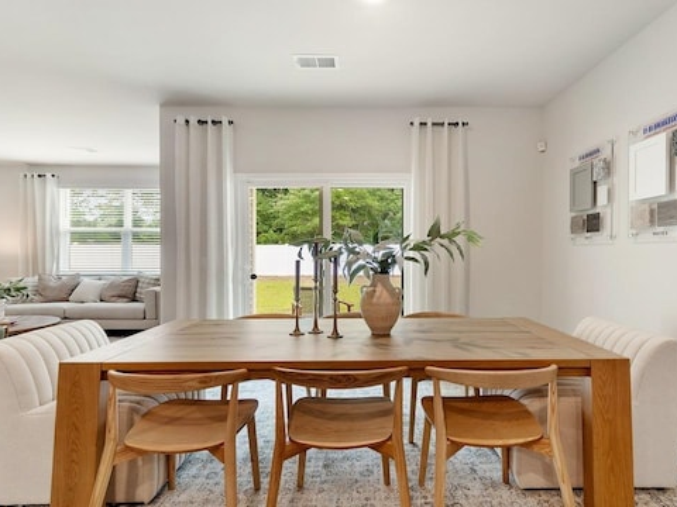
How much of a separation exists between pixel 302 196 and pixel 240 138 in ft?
2.67

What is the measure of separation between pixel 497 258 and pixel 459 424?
279 cm

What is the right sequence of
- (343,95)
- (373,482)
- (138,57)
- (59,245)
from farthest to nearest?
1. (59,245)
2. (343,95)
3. (138,57)
4. (373,482)

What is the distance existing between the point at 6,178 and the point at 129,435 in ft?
24.0

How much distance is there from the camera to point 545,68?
325 cm

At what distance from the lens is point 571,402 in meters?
1.95

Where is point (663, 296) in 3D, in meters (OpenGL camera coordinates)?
(1.91, -0.25, -2.45)

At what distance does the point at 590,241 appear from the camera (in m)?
3.28

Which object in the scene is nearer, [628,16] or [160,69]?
[628,16]

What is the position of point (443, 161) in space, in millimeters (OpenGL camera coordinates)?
(1025, 894, -4169)

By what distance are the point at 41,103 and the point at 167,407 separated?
3719mm

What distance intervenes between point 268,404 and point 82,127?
3.83m

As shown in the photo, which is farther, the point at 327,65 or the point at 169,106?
the point at 169,106

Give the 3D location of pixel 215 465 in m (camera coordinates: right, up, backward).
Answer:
(-0.66, -1.14, -2.41)

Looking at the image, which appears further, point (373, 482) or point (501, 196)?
point (501, 196)

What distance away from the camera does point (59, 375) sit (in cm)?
174

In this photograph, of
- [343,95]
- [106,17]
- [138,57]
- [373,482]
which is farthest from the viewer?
[343,95]

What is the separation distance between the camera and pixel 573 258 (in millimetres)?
3568

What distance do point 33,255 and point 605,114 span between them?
7.86m

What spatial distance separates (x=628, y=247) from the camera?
9.17ft

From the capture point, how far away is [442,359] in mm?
1685

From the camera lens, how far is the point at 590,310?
329cm

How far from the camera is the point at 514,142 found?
4220mm
